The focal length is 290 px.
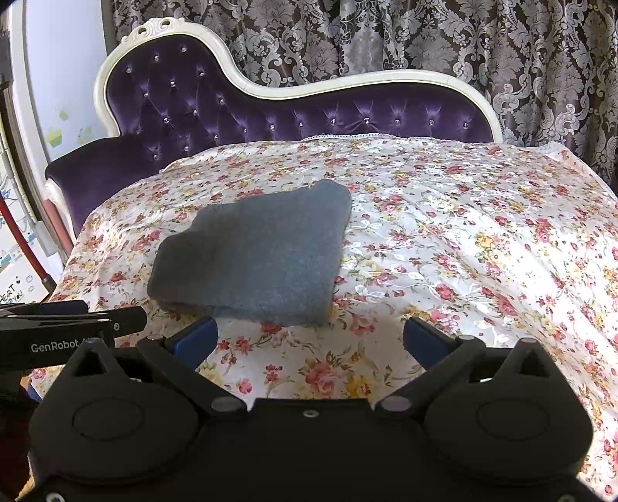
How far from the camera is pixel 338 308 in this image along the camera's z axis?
261 mm

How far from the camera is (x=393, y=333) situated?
23.4 cm

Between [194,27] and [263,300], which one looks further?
[194,27]

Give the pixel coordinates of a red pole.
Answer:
[19,239]

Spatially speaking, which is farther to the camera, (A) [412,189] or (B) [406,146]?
(B) [406,146]

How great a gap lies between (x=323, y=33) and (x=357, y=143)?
356mm

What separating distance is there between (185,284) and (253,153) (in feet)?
1.803

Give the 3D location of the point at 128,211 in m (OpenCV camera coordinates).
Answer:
(-0.415, -0.095, 0.549)

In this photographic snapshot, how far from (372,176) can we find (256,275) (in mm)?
339

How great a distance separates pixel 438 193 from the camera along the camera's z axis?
0.435 meters

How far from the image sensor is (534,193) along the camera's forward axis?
0.410 m

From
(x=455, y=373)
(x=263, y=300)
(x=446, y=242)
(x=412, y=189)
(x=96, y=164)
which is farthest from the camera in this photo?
(x=96, y=164)

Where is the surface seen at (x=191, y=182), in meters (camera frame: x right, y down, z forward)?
(-0.282, -0.166, 0.614)

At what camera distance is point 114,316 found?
0.454 ft

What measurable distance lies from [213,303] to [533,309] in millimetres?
372

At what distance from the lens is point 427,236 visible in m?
0.351

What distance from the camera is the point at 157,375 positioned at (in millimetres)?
67

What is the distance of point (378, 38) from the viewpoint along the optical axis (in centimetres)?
61.1
